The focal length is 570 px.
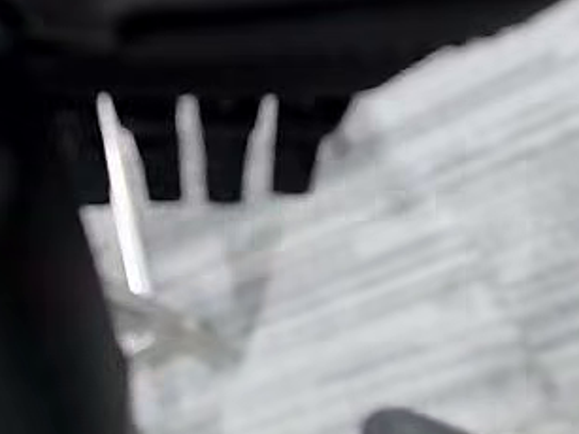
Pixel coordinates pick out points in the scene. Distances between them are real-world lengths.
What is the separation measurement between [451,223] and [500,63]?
0.678ft

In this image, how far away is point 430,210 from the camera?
0.688m

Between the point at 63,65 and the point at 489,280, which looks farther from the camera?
the point at 489,280

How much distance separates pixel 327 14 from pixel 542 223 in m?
0.637

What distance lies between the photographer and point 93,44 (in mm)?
63

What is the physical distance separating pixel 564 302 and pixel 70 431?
2.040 ft

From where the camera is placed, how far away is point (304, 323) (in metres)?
0.699

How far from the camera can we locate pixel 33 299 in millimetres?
64

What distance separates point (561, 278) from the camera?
62.1 centimetres

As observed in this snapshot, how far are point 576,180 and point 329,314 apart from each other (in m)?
0.303

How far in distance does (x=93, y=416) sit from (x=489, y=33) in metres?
0.072

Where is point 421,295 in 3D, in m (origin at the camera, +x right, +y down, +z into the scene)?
(0.144, 0.088, 0.661)

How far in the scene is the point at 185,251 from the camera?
803mm

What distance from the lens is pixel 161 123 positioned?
0.102 m

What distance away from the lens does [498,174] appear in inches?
26.56

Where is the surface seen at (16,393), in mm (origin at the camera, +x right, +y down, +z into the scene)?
(-34, 22, 67)

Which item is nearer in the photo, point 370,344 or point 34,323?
point 34,323

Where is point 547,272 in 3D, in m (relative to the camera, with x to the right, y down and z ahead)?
(0.263, 0.057, 0.627)

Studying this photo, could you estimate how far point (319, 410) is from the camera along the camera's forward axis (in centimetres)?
66.2

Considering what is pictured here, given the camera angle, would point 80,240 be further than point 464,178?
No

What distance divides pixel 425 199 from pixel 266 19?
2.136ft
